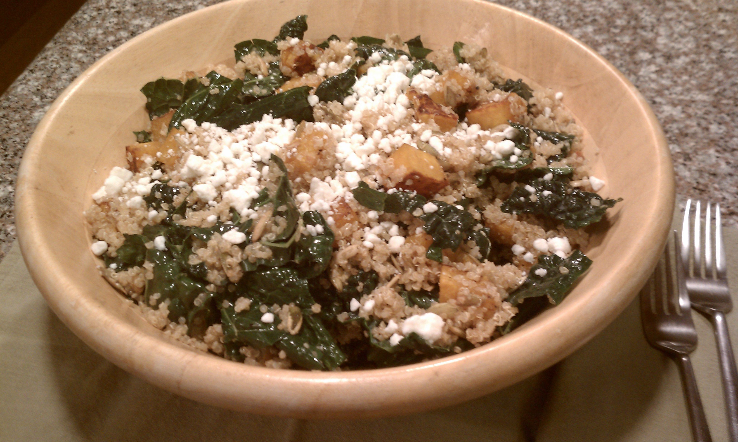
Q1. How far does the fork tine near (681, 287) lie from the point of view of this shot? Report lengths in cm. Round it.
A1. roughly 24 centimetres

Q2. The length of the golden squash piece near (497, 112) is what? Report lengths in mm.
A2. roughly 28 millimetres

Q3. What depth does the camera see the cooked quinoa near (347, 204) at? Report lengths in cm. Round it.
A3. roughly 21 centimetres

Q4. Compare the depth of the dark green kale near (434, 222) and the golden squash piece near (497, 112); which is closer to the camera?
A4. the dark green kale

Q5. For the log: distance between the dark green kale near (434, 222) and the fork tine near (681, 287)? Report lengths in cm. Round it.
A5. roughly 13 centimetres

